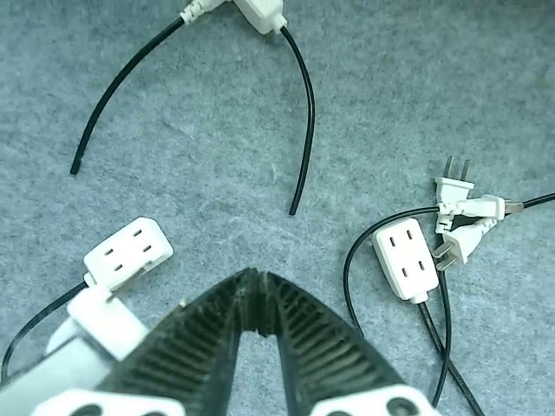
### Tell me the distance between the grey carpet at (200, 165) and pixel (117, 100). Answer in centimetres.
approx 7.3cm

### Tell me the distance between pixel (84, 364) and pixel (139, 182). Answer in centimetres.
approx 14.3cm

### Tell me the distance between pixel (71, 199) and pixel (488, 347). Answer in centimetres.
approx 30.7cm

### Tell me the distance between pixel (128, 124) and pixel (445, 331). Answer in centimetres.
approx 26.3cm

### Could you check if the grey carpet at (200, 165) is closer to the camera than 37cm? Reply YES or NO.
YES

